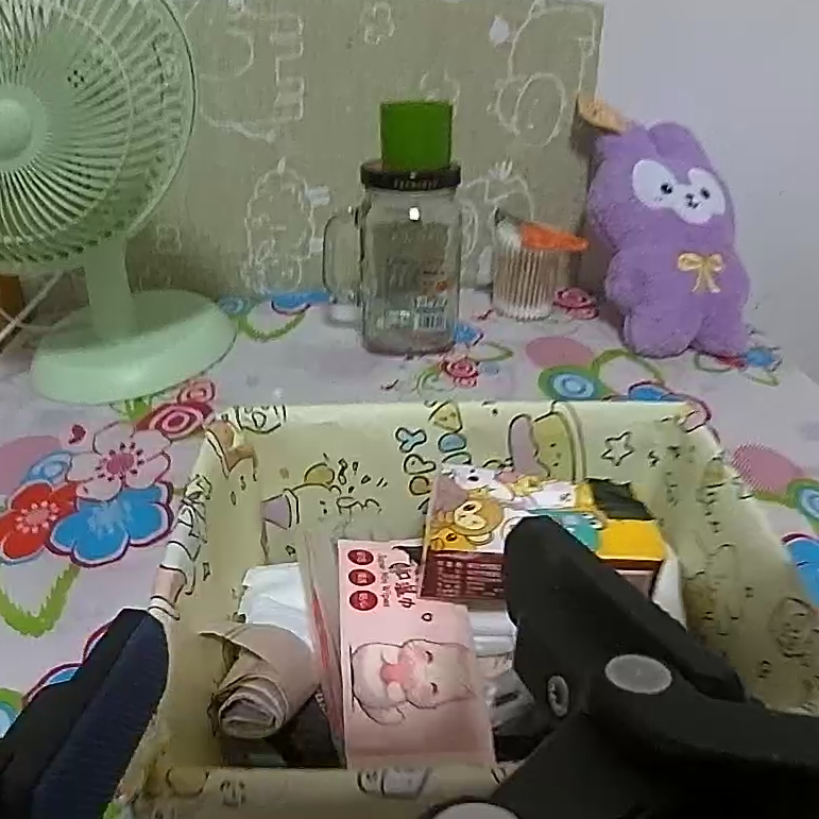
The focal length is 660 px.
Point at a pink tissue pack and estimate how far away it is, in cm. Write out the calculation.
Position in the image: (406, 655)
Edges: (323, 671), (473, 640)
Apparent span = sqrt((473 - 323)^2 + (671 - 640)^2) = 153 px
Real span ≈ 4.4 cm
Distance from the camera = focal length * real span / apparent span = 660 * 4.4 / 153 = 19.0 cm
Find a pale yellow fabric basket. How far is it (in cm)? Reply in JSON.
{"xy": [740, 528], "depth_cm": 20.0}
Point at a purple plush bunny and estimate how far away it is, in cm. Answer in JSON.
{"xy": [677, 239], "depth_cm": 46.7}
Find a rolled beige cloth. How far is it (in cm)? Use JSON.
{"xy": [262, 677], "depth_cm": 17.2}
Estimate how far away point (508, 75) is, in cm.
49.8
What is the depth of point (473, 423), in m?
0.25
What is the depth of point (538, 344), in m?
0.50
